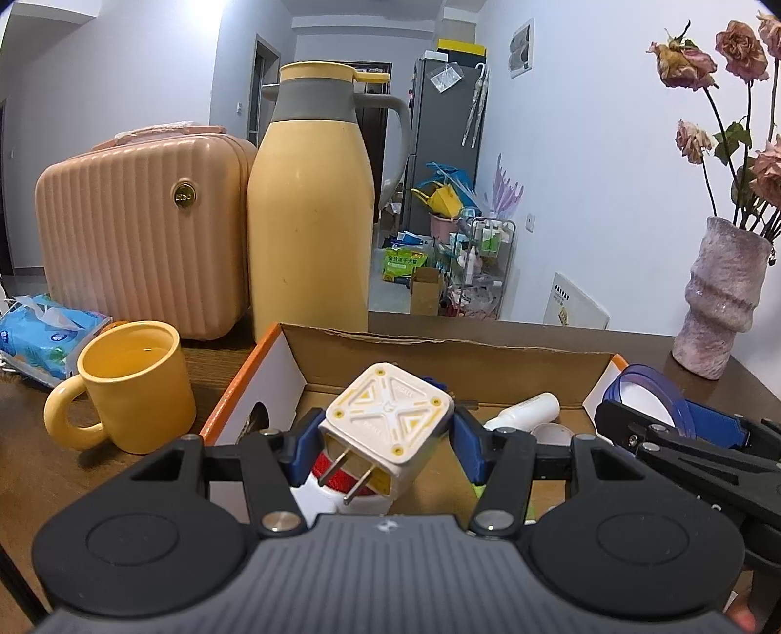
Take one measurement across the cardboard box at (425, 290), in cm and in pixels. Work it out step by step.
True size ≈ 17.1 cm
Edges: (410, 290), (440, 291)
Size in the image = sqrt((440 - 410)^2 + (291 - 290)^2) = 30 px
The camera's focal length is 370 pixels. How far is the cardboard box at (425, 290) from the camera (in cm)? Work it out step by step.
Depth = focal length * true size / size in the image = 370 * 17.1 / 30 = 210.9 cm
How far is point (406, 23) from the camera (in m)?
3.15
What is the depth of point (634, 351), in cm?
47.4
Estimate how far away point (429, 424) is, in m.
0.13
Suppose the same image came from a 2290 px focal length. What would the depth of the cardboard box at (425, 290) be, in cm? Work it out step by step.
Depth = focal length * true size / size in the image = 2290 * 17.1 / 30 = 1305.3 cm
